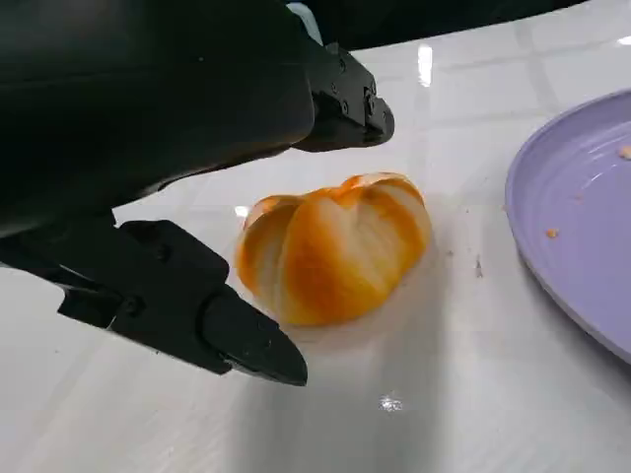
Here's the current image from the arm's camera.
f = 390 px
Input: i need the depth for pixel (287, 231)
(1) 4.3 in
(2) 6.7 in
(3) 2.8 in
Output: (2) 6.7 in
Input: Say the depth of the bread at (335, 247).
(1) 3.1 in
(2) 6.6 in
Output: (2) 6.6 in
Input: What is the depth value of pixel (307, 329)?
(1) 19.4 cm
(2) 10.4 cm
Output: (1) 19.4 cm
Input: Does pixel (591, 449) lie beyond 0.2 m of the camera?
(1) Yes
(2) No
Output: (2) No
